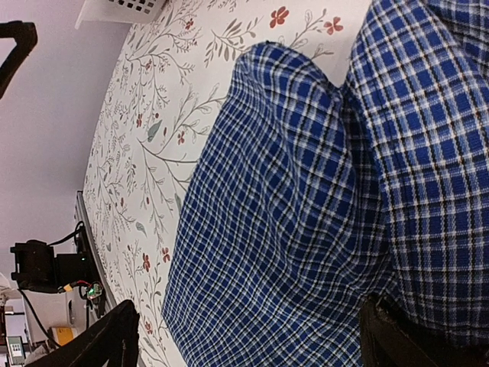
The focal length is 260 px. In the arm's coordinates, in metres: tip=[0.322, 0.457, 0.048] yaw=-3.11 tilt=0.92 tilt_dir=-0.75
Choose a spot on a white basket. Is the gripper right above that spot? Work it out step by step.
White basket: at (105, 11)
Spot straight below the gripper: (284, 301)
Offset right in the image ≈ -0.192 m
Offset up in the image ≈ 0.286 m
Image right, in the arm's axes = (cos(yaw), sin(yaw)) = (cos(-3.11), sin(-3.11)) = (-1.000, -0.032)
Image up, in the arm's axes = (-sin(yaw), cos(yaw)) = (0.032, -1.000)
Move = offset right × image right + offset up × image up = -0.192 × (-1.000, -0.032) + 0.286 × (0.032, -1.000) = (0.201, -0.280) m
New position = tip + move = (0.322, 0.457) + (0.201, -0.280) = (0.523, 0.177) m
Length of the move = √(0.201² + (-0.280)²) = 0.345 m
Lined up (within 0.02 m)? 0.345 ≥ 0.02, so no
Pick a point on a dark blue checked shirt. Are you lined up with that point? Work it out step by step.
Dark blue checked shirt: at (331, 196)
Spot straight below the gripper: (284, 301)
Offset right in the image ≈ 0.034 m
Offset up in the image ≈ 0.044 m
Image right, in the arm's axes = (cos(yaw), sin(yaw)) = (cos(-3.11), sin(-3.11)) = (-1.000, -0.032)
Image up, in the arm's axes = (-sin(yaw), cos(yaw)) = (0.032, -1.000)
Move = offset right × image right + offset up × image up = 0.034 × (-1.000, -0.032) + 0.044 × (0.032, -1.000) = (-0.033, -0.045) m
New position = tip + move = (0.322, 0.457) + (-0.033, -0.045) = (0.289, 0.412) m
Length of the move = √((-0.033)² + (-0.045)²) = 0.056 m
Lined up (within 0.02 m)? 0.056 ≥ 0.02, so no
